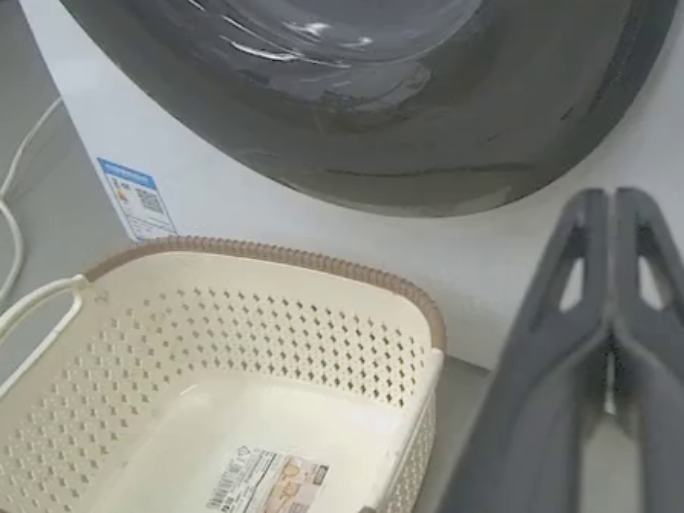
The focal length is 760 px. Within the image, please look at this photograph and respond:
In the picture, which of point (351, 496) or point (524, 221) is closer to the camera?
point (524, 221)

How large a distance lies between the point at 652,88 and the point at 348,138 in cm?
20.3

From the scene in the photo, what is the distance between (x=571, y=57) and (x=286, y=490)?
45.2cm

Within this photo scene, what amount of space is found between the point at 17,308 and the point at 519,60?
41.6cm

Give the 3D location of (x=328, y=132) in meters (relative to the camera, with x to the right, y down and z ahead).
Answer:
(-0.009, -0.081, 0.513)

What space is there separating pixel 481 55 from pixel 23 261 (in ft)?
2.239

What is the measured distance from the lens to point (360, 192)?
53.1 centimetres

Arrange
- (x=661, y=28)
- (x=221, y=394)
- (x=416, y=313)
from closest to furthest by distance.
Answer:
(x=661, y=28)
(x=416, y=313)
(x=221, y=394)

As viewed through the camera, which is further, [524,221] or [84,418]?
[84,418]

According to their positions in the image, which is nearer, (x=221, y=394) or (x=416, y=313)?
(x=416, y=313)

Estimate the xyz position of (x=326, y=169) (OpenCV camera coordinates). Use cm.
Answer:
(-1.0, -6.0, 53.9)

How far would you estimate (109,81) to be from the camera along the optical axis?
69.9cm

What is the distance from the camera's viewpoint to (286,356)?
0.723 metres

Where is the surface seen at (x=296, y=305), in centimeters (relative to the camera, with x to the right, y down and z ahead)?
(-3.5, 4.0, 67.8)

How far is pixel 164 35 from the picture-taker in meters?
0.565

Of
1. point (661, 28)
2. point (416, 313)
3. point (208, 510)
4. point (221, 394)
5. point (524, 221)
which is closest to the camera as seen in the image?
point (661, 28)

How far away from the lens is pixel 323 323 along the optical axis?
2.227ft

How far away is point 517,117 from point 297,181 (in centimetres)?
20.6

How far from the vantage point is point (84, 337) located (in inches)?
26.92

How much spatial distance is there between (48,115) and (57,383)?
0.587 meters

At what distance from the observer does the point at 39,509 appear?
65.0cm

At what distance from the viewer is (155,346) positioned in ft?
2.401

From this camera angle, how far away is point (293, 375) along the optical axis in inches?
28.85
